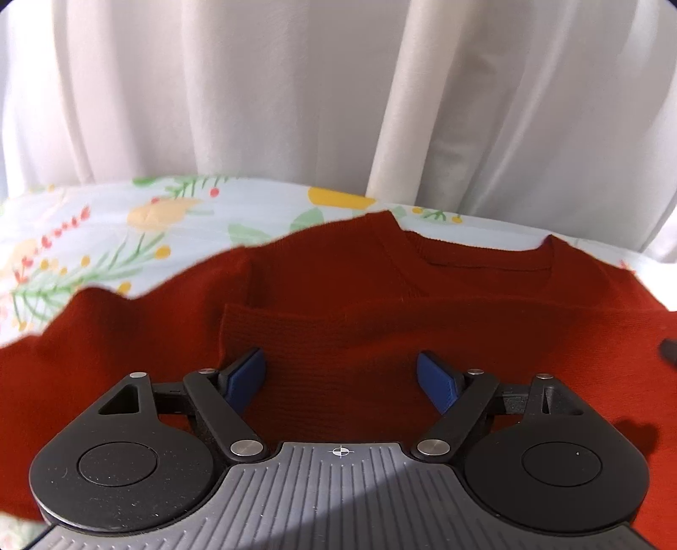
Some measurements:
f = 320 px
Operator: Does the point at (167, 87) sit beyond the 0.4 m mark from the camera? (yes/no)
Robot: No
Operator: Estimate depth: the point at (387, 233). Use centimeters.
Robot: 22.4 cm
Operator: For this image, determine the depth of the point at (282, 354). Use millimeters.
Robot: 157 mm
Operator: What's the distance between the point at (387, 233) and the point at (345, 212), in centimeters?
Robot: 4.8 cm
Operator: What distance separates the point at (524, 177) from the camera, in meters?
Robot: 0.301 m
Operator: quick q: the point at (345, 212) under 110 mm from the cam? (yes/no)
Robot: No
